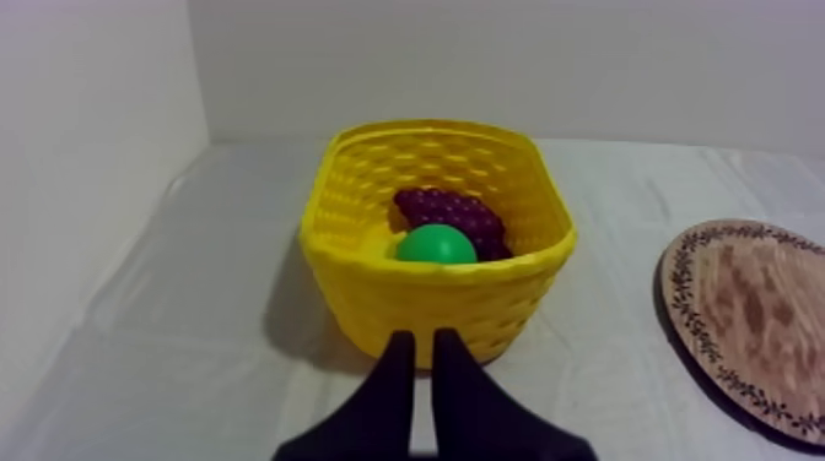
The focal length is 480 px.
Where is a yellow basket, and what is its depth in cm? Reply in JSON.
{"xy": [430, 307], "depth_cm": 29.1}
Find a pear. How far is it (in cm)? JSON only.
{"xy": [436, 244], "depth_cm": 37.6}
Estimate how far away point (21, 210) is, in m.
0.317
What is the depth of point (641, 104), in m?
0.637
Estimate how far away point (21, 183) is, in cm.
31.5
